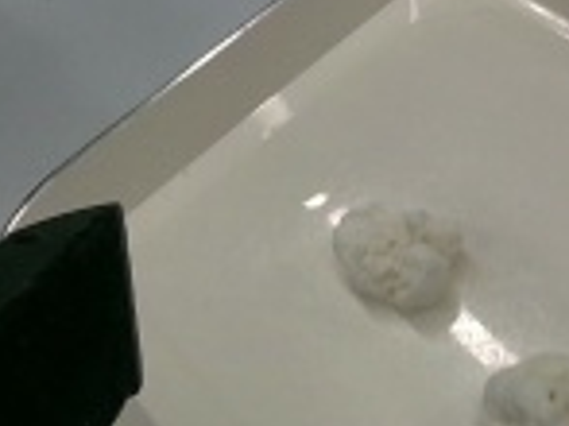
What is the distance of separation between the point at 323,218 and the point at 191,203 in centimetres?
3.4

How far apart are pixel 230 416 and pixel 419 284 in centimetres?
4.6

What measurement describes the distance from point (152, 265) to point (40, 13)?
108mm

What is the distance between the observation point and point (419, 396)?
0.158 m

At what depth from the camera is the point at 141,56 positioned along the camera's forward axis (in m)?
0.241

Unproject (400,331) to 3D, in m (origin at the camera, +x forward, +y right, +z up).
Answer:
(0.167, 0.023, -0.023)

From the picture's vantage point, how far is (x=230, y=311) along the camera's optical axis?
184mm

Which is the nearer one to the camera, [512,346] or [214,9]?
[512,346]

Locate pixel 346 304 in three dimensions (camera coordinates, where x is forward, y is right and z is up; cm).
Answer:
(17.4, 1.3, -1.9)

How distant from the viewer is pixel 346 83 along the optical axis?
208 mm

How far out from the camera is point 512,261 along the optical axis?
0.544 feet

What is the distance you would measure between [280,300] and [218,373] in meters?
0.019

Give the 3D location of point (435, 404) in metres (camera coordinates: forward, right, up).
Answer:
(0.156, 0.028, -0.036)

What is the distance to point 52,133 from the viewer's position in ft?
0.771

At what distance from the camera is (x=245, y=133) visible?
0.210m

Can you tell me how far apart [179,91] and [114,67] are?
0.155 ft

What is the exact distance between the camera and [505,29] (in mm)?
200

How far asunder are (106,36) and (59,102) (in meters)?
0.024

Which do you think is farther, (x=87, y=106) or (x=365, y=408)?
(x=87, y=106)

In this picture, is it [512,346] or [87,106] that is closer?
[512,346]

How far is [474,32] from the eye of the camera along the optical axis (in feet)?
0.663
